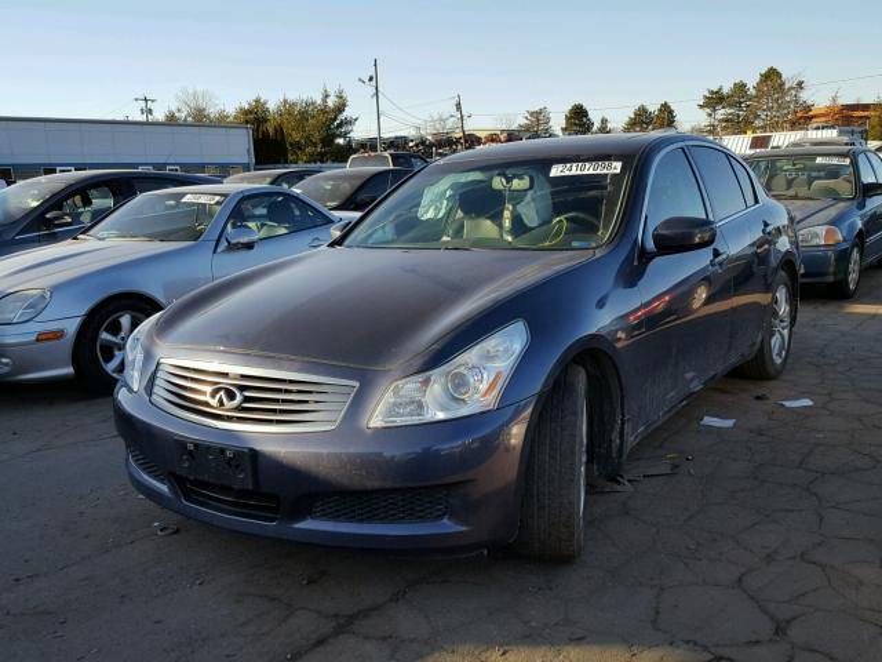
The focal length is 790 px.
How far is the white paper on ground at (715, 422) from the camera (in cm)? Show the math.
Endpoints: (701, 420), (734, 424)
Real span ≈ 19.8 cm
Span in the image = √((734 - 701)² + (424 - 420)²) = 33 px
Distance = focal length × real span / span in the image = 790 × 19.8 / 33 = 474.0 cm
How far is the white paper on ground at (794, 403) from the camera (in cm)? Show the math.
Endpoints: (779, 404), (814, 402)
Real span ≈ 21.8 cm
Span in the image = √((814 - 779)² + (404 - 402)²) = 35 px
Distance = focal length × real span / span in the image = 790 × 21.8 / 35 = 492.1 cm
